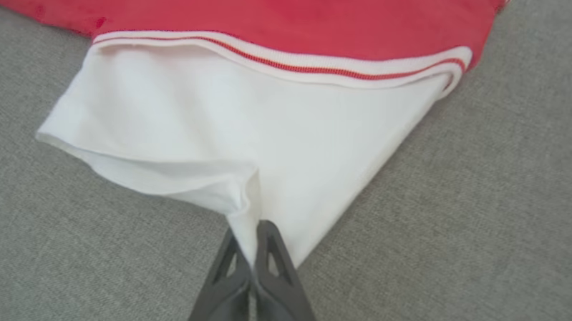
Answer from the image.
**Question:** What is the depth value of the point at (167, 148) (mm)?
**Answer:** Roughly 130 mm.

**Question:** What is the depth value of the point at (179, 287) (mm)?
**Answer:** Roughly 119 mm.

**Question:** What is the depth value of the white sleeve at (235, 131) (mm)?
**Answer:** Roughly 133 mm.

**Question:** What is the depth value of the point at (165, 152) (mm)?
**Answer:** Roughly 129 mm.

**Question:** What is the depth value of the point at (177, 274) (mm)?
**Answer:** Roughly 121 mm.

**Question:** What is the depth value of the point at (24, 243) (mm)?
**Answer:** Roughly 136 mm.

